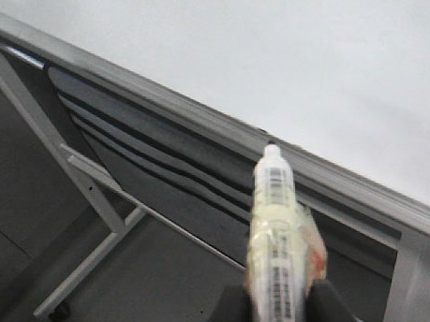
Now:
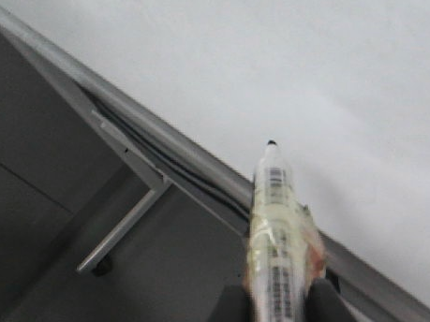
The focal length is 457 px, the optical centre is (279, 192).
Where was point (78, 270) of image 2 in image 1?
[34, 315]
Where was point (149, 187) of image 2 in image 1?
[111, 230]
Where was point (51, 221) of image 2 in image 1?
[9, 265]
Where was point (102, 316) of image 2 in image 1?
out of view
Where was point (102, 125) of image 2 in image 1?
[70, 158]
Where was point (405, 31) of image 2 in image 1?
out of view
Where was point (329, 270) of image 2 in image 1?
hidden
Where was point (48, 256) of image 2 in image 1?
[3, 304]
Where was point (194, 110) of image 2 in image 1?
[173, 66]
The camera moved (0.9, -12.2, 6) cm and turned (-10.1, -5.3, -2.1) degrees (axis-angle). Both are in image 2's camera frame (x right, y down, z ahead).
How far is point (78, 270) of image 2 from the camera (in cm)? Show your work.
Same point in image 1: (34, 315)
Lens distortion: small
Without the rotation = (34, 315) rotated by (10.1, 5.3, 2.1) degrees = (89, 221)
Parallax in y = 221 − 270 = -49 px
Pixels from centre = 221 − 192 = 29 px
Depth = (focal length × move down − pixels from centre × move ahead) / parallax = (457 × (-12.2) − 29 × 6) / (-49) = (-5575.4 − 174) / (-49) = -5749.4 / (-49) = 117.3 cm
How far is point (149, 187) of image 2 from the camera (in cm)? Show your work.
Same point in image 1: (111, 230)
Lens distortion: small
Without the rotation = (111, 230) rotated by (10.1, 5.3, 2.1) degrees = (158, 144)
Parallax in y = 144 − 187 = -43 px
Pixels from centre = 144 − 192 = -48 px
Depth = (focal length × move down − pixels from centre × move ahead) / parallax = (457 × (-12.2) − (-48) × 6) / (-43) = (-5575.4 − (-288)) / (-43) = -5287.4 / (-43) = 123.0 cm
